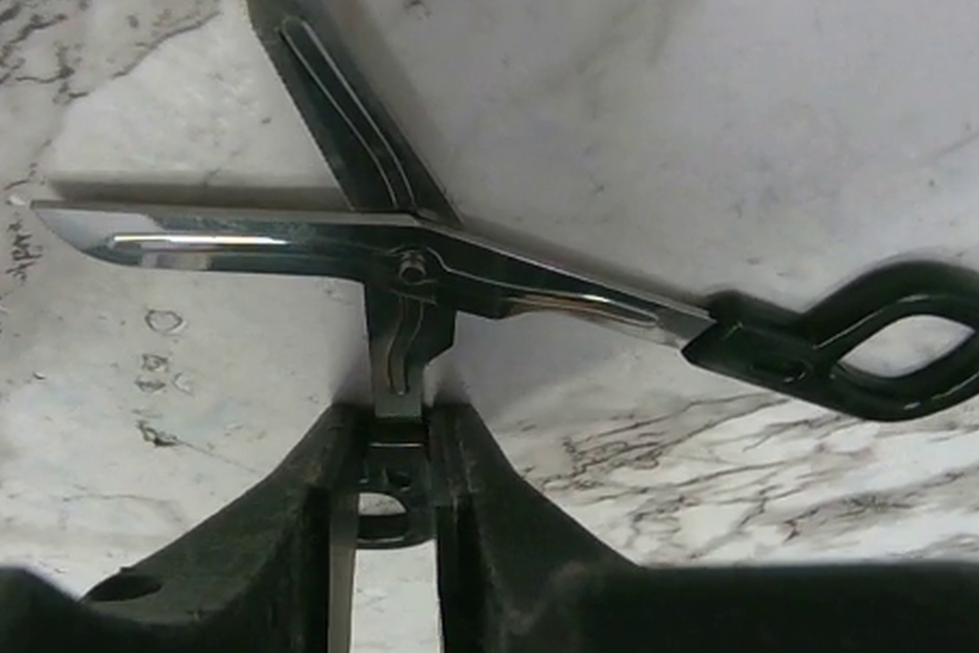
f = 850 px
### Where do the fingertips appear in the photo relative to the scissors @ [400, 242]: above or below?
below

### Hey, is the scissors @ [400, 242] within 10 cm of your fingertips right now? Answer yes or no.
yes

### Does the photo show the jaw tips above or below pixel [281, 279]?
below

